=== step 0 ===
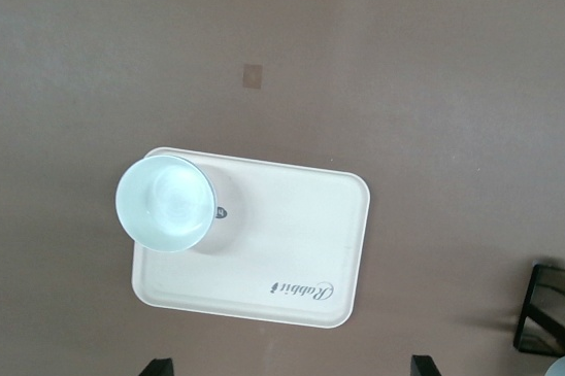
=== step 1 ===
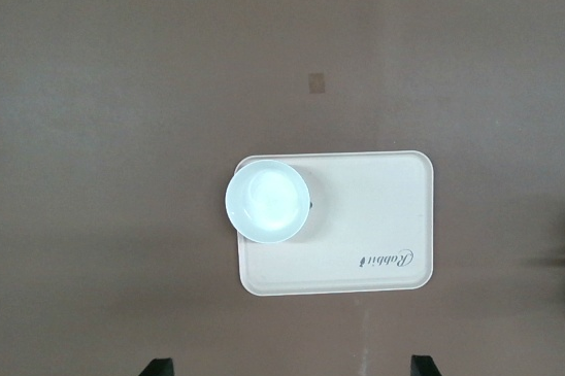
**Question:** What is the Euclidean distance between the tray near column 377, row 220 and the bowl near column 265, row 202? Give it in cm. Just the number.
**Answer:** 17.7

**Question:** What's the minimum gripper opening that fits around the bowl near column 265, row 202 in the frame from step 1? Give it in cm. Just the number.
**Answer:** 12.0

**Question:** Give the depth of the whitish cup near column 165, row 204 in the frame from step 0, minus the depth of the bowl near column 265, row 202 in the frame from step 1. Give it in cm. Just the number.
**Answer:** -8.2

